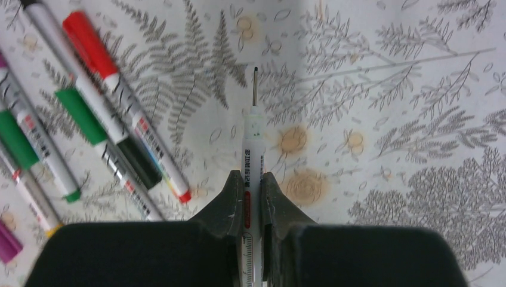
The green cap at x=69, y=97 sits seventeen centimetres from the camera.
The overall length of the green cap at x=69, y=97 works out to four centimetres.
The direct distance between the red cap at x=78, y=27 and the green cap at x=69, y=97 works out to four centimetres.
